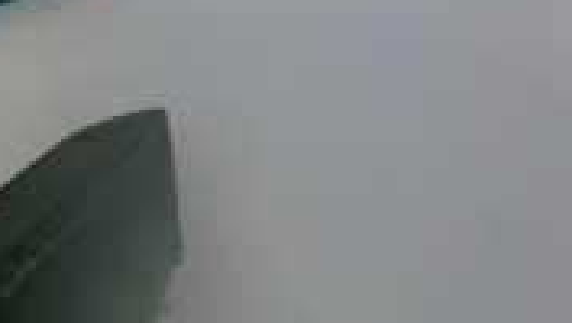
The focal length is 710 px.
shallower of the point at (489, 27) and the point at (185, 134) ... the point at (185, 134)
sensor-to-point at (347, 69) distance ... 0.345 metres
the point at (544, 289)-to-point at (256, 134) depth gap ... 0.097 metres
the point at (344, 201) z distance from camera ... 0.259 metres
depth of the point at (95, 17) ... 0.438 metres
